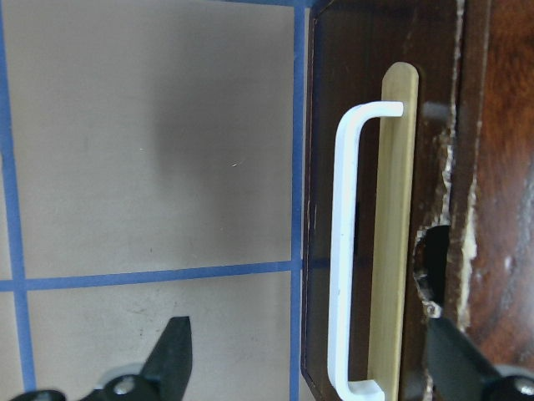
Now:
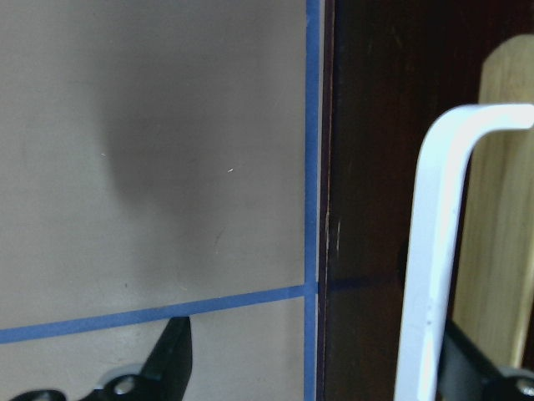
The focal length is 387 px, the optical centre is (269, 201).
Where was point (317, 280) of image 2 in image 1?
[302, 258]
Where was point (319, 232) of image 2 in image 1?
[303, 218]
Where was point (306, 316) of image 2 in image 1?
[292, 287]
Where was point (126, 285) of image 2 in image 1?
[151, 250]
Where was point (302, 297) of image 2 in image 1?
[289, 271]
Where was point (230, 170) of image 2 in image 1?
[234, 165]
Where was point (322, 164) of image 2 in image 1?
[305, 163]
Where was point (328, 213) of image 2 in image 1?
[309, 201]
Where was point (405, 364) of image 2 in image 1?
[336, 273]
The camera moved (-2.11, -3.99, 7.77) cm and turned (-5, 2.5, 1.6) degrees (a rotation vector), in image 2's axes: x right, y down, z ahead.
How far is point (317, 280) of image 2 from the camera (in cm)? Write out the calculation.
Match in image 1: (302, 258)
Lens distortion: small
With the camera's turn undone = (302, 258) rotated by (5, -2.5, -1.6) degrees = (286, 223)
Shift in y = 223 - 280 = -57 px
Pixels from centre = 223 - 201 = 22 px
Depth = (focal length * move down - pixels from centre * move ahead) / shift = (387 * (-3.99) - 22 * 7.77) / (-57) = (-1544.13 - 170.94) / (-57) = -1715.07 / (-57) = 30.1 cm
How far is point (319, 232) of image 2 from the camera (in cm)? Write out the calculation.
Match in image 1: (303, 218)
Lens distortion: small
With the camera's turn undone = (303, 218) rotated by (5, -2.5, -1.6) degrees = (286, 183)
Shift in y = 183 - 232 = -49 px
Pixels from centre = 183 - 201 = -18 px
Depth = (focal length * move down - pixels from centre * move ahead) / shift = (387 * (-3.99) - (-18) * 7.77) / (-49) = (-1544.13 - (-139.86)) / (-49) = -1404.27 / (-49) = 28.7 cm
